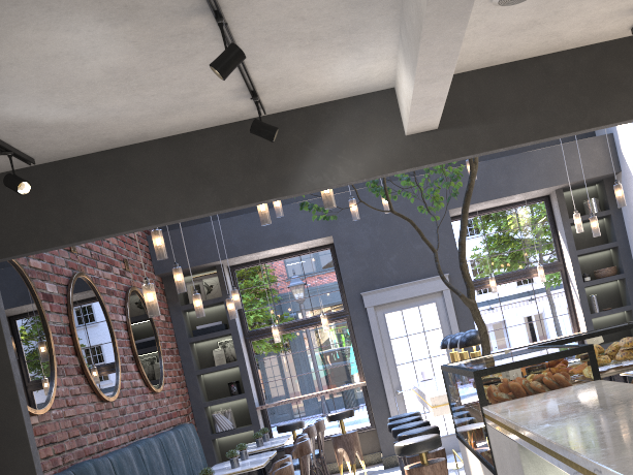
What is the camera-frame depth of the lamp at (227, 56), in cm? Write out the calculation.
Edge pixels: (218, 23), (244, 60)
Actual size across the view ≈ 19.0 cm
Size in pixels = √((244 - 218)² + (60 - 23)²) = 45 px
Focal length ≈ 920 px
Depth = focal length · actual size / size in pixels = 920 · 19.0 / 45 = 388.4 cm
